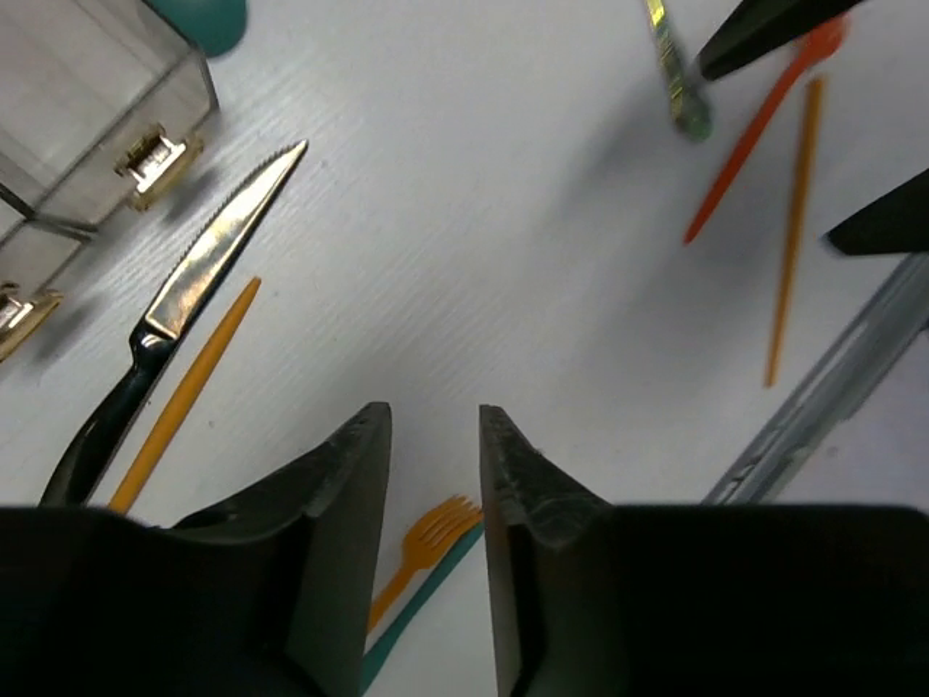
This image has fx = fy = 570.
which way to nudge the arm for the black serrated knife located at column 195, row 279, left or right The side of the gripper that the black serrated knife located at column 195, row 279 is on is the left.
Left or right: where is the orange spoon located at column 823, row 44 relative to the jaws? To grasp the orange spoon located at column 823, row 44, the jaws have to slide right.
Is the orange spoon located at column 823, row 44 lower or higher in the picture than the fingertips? The orange spoon located at column 823, row 44 is higher in the picture.
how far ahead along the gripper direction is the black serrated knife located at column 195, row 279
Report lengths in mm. Moving straight along its axis, the tool tip reaches the level of the black serrated knife located at column 195, row 279 after 106 millimetres.
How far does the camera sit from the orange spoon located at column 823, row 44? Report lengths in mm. The camera sees the orange spoon located at column 823, row 44 at a depth of 329 millimetres.
